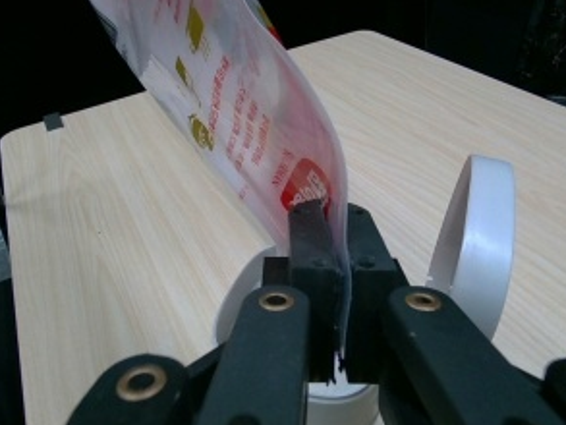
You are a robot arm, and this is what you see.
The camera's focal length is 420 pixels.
Would you say the point at x=217, y=128 sits under 8 centimetres away from the camera? Reply YES or NO.
Answer: NO
So is the point at x=539, y=335 further from the camera than 60 centimetres, would you say? Reply YES or NO.
Answer: NO
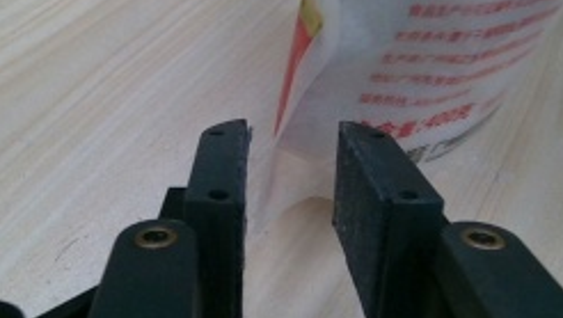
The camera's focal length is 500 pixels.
Would you say the point at x=486, y=147 sits under 40 centimetres away from the camera? Reply YES or NO.
Answer: YES
So is the point at x=140, y=140 further from the camera than 10 centimetres, would you say? Reply YES or NO.
Answer: YES
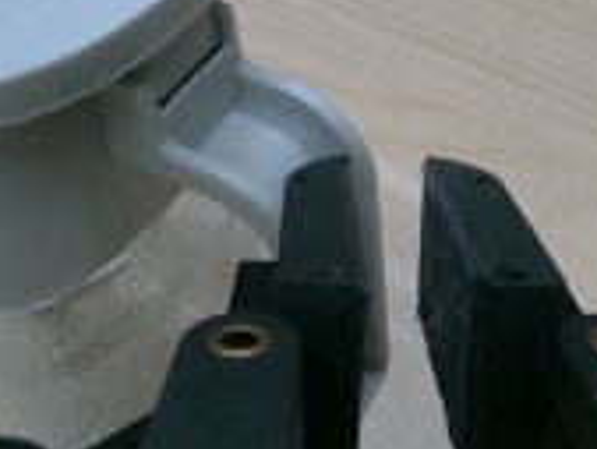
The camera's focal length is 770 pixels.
Would you say the point at x=588, y=153 sits under 50 centimetres away from the camera? Reply YES or NO.
Answer: YES
So is the point at x=291, y=401 further from the camera than 15 centimetres, would you say? Reply YES or NO.
Answer: NO
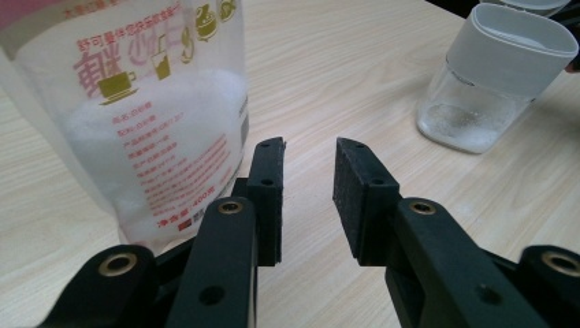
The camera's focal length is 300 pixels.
Would you say the point at x=155, y=183 sits under 7.6 centimetres away from the camera? Reply YES or NO.
Answer: NO
So is the point at x=417, y=305 further from the camera than 11 centimetres, would you say? Reply YES or NO.
Answer: NO
